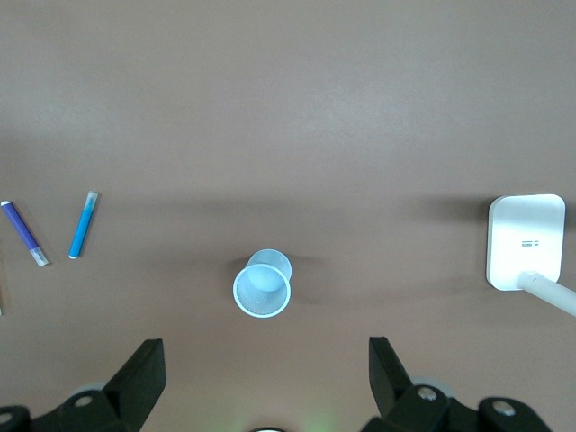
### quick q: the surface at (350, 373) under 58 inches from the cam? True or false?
True.

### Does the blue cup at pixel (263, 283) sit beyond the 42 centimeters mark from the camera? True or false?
True.

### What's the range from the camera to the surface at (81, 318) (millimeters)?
Approximately 673 millimeters.

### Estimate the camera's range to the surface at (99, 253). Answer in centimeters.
Approximately 64.5 centimeters.

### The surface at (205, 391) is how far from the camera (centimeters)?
Approximately 69.3 centimeters.

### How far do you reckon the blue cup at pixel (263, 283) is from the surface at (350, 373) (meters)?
Approximately 0.251 meters.

